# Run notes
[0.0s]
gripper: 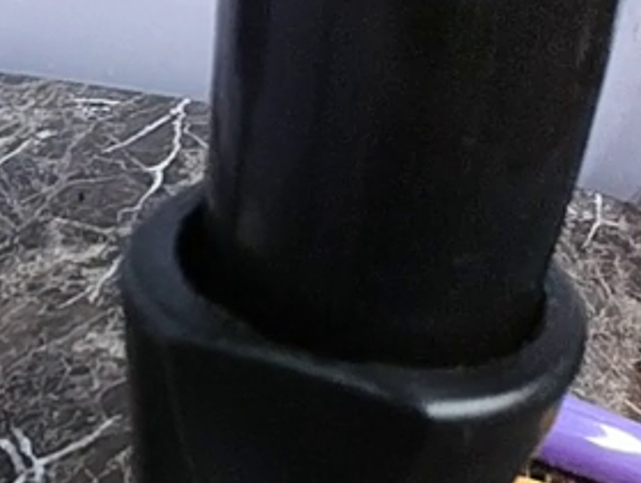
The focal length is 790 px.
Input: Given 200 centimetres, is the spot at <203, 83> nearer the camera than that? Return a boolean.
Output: True
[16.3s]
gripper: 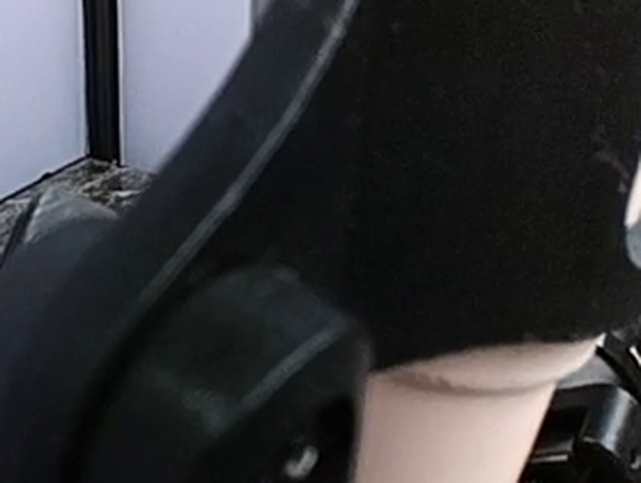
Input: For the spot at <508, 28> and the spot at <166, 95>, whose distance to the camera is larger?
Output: The spot at <166, 95>
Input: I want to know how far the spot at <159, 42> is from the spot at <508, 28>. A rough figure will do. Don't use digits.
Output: Eighty-six centimetres
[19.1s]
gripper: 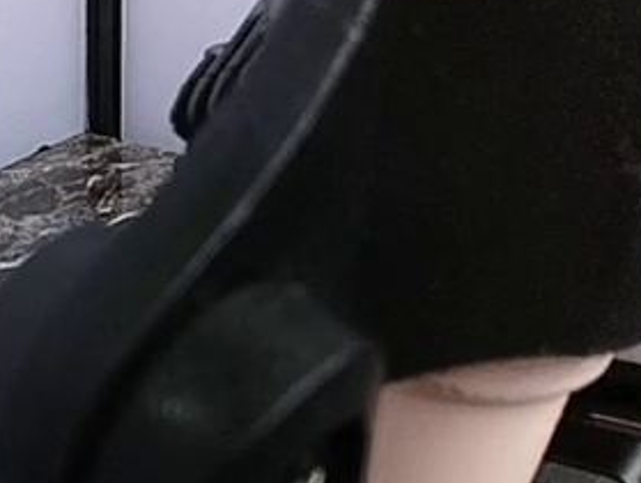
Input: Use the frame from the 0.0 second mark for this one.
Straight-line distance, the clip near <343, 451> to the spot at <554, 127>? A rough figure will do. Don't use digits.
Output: Three centimetres
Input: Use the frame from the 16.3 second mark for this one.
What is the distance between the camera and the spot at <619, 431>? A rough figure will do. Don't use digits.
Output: Twelve centimetres
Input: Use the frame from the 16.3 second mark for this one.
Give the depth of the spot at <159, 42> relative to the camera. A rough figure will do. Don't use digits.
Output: Eighty-seven centimetres
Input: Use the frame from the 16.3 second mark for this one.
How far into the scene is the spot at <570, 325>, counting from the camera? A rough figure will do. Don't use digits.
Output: Six centimetres
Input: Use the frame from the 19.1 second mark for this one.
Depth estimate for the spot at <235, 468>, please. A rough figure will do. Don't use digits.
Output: Four centimetres
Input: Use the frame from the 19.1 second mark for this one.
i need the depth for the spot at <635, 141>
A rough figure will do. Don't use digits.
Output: Six centimetres
